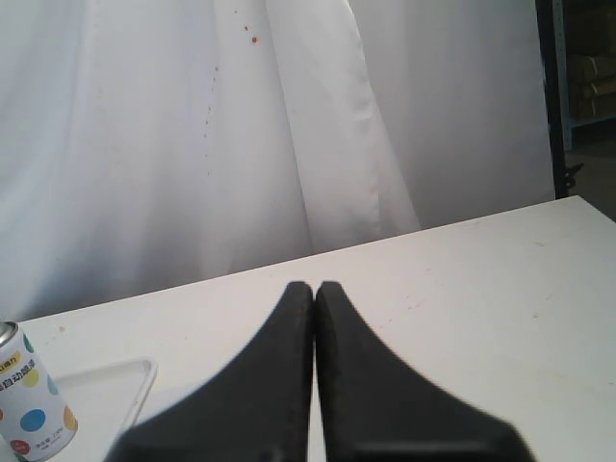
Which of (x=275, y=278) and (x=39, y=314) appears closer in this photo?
(x=275, y=278)

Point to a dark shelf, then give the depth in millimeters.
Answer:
(577, 88), 2368 millimeters

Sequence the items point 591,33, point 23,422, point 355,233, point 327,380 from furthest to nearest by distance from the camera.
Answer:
point 591,33, point 355,233, point 23,422, point 327,380

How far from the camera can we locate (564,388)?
38.6cm

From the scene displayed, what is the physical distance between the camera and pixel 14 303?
34.40 inches

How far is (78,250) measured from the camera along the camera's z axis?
834mm

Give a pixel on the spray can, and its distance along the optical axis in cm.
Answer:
(32, 398), 43.7 cm

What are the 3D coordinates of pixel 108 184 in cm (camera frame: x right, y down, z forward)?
(-32.8, -4.5, 78.9)

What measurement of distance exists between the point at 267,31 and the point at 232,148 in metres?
0.186

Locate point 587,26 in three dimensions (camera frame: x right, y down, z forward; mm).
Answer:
(1338, -882, 2278)

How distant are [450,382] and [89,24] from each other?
681mm

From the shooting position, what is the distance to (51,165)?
78.8 centimetres

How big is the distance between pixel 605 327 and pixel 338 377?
45.7 cm

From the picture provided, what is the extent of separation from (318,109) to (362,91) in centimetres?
7.2

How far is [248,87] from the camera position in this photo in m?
0.731

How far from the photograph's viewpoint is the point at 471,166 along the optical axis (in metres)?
0.778

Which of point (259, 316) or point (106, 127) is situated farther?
point (106, 127)

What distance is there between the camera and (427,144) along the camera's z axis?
770 millimetres

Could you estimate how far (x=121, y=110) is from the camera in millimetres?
749
